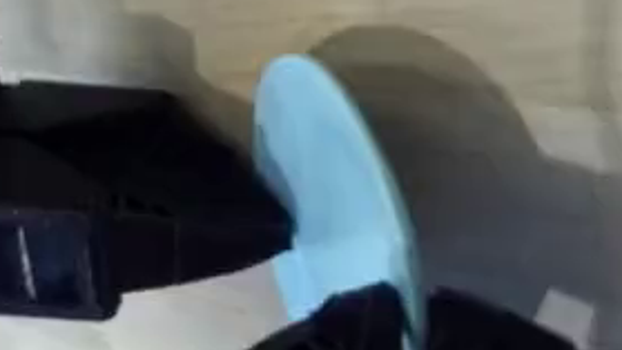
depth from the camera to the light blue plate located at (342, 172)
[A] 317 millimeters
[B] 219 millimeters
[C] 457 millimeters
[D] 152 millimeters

B

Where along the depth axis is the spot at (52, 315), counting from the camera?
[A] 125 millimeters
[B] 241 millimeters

B

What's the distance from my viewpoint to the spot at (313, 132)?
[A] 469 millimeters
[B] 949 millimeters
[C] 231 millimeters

C

